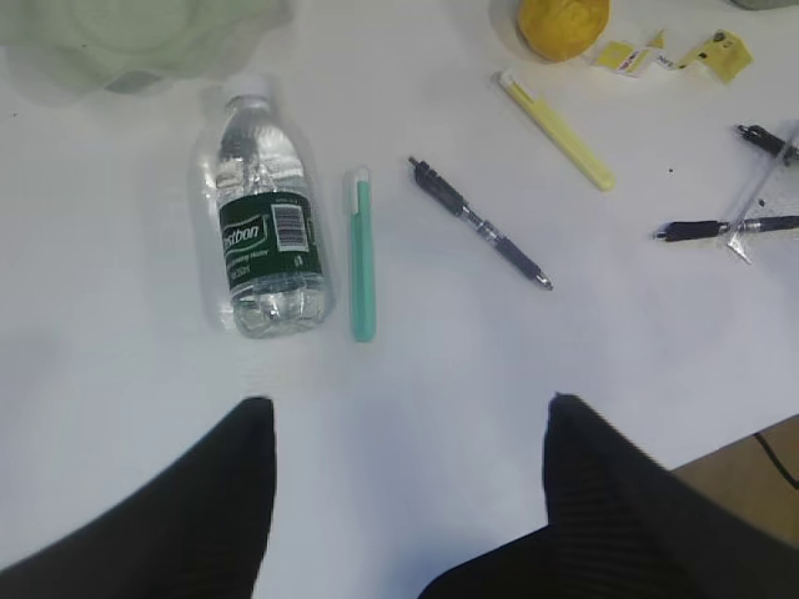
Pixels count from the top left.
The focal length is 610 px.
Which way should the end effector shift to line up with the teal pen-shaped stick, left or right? The teal pen-shaped stick is positioned to the gripper's left.
